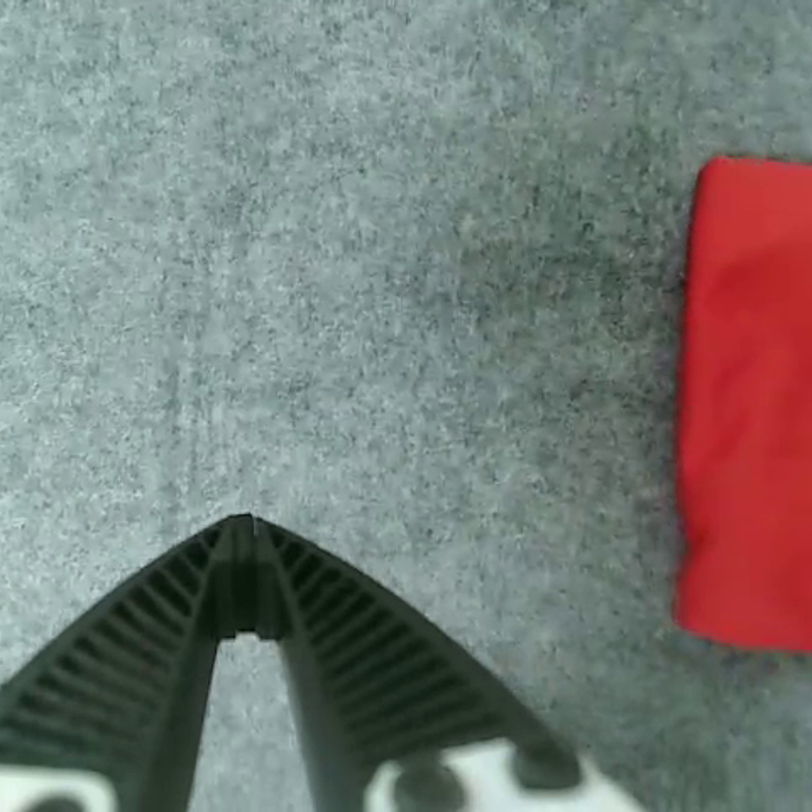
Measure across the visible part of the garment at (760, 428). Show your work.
Physical size ≈ 15.1 cm
Endpoints: (760, 161), (760, 647)
Size in the image = 647 - 161 = 486 px
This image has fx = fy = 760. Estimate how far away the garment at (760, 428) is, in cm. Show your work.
Distance = focal length × physical size / size in the image = 760 × 15.1 / 486 = 23.6 cm
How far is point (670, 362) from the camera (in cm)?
24.8
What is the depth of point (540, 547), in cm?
25.5
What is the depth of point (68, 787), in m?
0.074
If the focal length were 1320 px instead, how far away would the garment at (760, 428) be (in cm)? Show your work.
Distance = focal length × physical size / size in the image = 1320 × 15.1 / 486 = 41.0 cm
